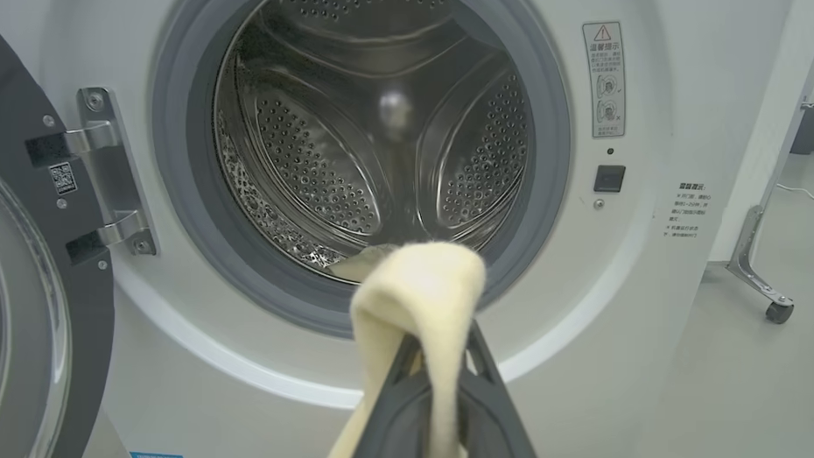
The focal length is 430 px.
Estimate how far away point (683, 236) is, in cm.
35.9
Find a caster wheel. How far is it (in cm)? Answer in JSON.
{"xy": [778, 313], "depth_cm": 101.8}
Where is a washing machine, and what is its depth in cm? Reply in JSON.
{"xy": [183, 127], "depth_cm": 32.7}
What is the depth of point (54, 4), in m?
0.272
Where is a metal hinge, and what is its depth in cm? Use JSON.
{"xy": [97, 144], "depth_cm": 31.9}
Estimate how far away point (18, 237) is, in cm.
20.6
